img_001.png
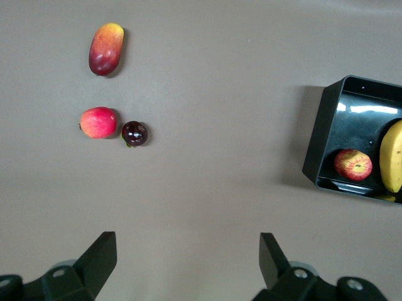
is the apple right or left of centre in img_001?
right
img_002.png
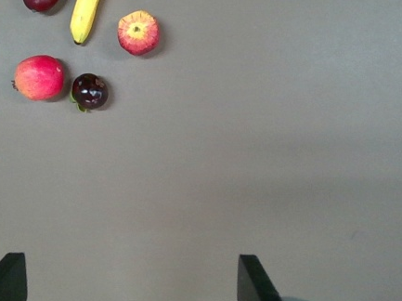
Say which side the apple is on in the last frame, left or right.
left
